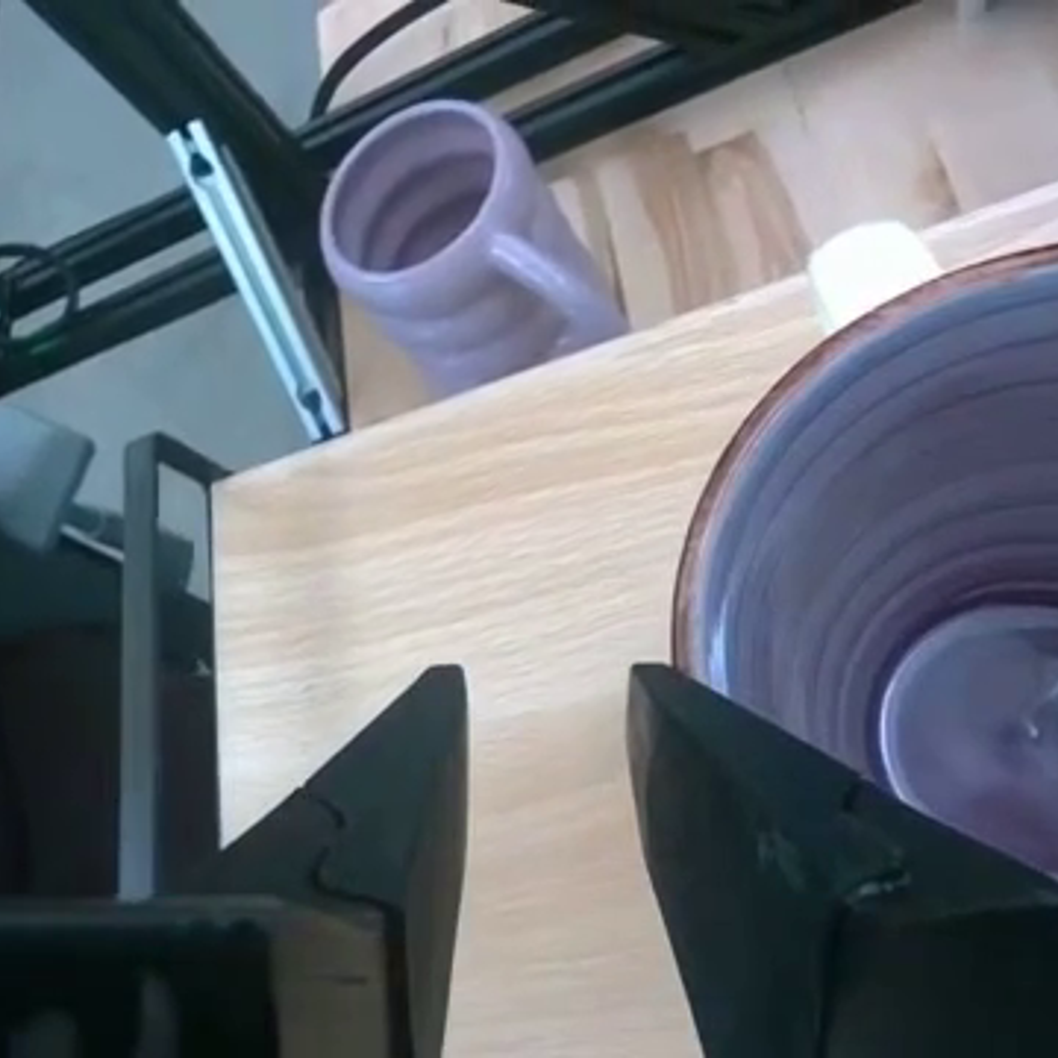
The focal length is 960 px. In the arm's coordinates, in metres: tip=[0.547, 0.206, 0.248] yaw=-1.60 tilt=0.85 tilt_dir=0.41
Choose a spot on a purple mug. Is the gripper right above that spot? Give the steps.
Purple mug: pixel (456, 254)
Where the gripper would land: (725, 800)
Gap right in the picture ~ -0.079 m
Gap up in the picture ~ 0.192 m
Picture right, in the arm's axes = (cos(yaw), sin(yaw)) = (cos(-1.60), sin(-1.60)) = (-0.029, -1.000)
Picture up, in the arm's axes = (-sin(yaw), cos(yaw)) = (1.000, -0.029)
Move = gap right * picture right + gap up * picture up = -0.079 * (-0.029, -1.000) + 0.192 * (1.000, -0.029) = (0.194, 0.073) m
New position = tip + move = (0.547, 0.206) + (0.194, 0.073) = (0.741, 0.279) m
Distance to move = sqrt(0.194**2 + 0.073**2) = 0.207 m
Lined up (within 0.02 m)? 0.207 >= 0.02, so no
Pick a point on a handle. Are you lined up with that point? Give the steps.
Handle: pixel (565, 292)
Where the gripper would land: (725, 800)
Gap right in the picture ~ -0.046 m
Gap up in the picture ~ 0.178 m
Picture right, in the arm's axes = (cos(yaw), sin(yaw)) = (cos(-1.60), sin(-1.60)) = (-0.029, -1.000)
Picture up, in the arm's axes = (-sin(yaw), cos(yaw)) = (1.000, -0.029)
Move = gap right * picture right + gap up * picture up = -0.046 * (-0.029, -1.000) + 0.178 * (1.000, -0.029) = (0.179, 0.041) m
New position = tip + move = (0.547, 0.206) + (0.179, 0.041) = (0.726, 0.247) m
Distance to move = sqrt(0.179**2 + 0.041**2) = 0.184 m
Lined up (within 0.02 m)? 0.184 >= 0.02, so no
